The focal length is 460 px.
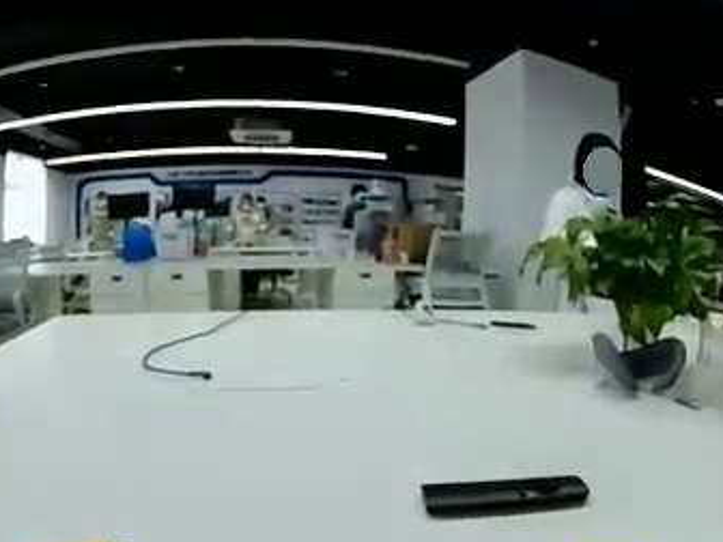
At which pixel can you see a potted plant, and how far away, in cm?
(642, 267), 64.9 cm

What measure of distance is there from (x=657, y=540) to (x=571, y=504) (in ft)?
0.29

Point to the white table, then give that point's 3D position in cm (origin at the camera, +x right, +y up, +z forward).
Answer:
(280,485), at (-7.1, -18.8, 36.6)

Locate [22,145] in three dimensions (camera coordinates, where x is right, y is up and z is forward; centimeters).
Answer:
(-454.4, 189.4, 477.5)

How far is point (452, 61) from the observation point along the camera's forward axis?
146.63 inches

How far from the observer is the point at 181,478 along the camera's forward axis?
35.9 centimetres

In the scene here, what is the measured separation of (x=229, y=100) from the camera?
4.67 m

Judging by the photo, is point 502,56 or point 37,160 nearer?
point 502,56

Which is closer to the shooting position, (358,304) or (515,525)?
(515,525)

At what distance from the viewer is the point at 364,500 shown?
1.147 ft

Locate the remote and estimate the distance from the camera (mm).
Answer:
(504, 495), 333 mm

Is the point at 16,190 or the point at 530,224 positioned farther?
the point at 16,190

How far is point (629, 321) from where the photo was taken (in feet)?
2.25

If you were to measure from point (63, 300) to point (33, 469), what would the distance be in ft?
10.29

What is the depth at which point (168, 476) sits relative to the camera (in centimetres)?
36.1

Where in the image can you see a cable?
(205, 375)

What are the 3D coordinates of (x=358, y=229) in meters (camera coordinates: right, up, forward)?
(-0.024, 0.325, 3.527)

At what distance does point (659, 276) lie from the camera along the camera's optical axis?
25.09 inches

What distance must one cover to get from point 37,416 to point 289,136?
508.6 cm

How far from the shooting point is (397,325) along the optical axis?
1.06m

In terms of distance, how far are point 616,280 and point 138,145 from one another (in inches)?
226.78
